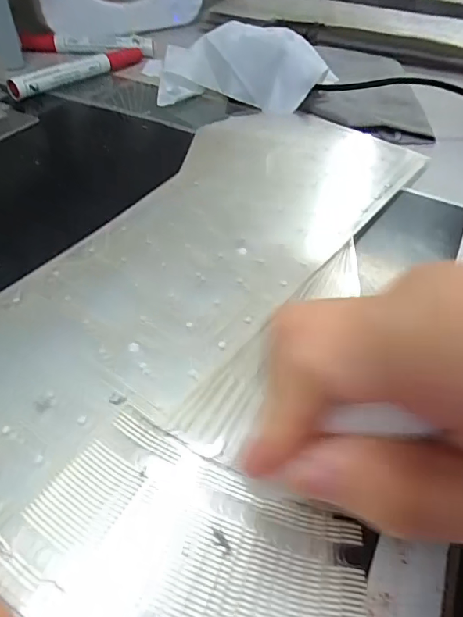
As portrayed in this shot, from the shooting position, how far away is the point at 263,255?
230mm

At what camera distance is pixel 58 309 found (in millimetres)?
202

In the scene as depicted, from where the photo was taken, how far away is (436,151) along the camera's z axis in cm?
34.2

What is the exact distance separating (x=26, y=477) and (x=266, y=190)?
0.203 meters

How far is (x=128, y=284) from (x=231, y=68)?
0.249 metres

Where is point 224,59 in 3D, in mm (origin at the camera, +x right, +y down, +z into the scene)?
(-5, -205, 372)

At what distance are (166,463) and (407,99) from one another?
367 mm

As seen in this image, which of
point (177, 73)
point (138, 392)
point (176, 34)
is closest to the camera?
point (138, 392)

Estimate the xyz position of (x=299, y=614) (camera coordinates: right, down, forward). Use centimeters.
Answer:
(2.0, 8.8, 13.0)

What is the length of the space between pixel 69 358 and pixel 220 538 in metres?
0.091

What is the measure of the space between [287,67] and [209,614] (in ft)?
1.167

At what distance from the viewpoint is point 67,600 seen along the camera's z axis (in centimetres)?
12.6

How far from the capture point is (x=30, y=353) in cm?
18.6

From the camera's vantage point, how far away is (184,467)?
153 millimetres

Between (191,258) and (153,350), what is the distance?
6.2cm

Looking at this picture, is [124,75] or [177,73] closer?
[177,73]

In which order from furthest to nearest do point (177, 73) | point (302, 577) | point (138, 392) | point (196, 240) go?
point (177, 73) → point (196, 240) → point (138, 392) → point (302, 577)

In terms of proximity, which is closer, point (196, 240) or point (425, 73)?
point (196, 240)

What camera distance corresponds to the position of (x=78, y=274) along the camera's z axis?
221 mm

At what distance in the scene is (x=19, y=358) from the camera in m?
0.185

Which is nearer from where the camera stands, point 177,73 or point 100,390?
point 100,390

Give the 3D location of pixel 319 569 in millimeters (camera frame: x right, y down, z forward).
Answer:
(27, 79, 137)

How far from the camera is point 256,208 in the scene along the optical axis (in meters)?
0.261
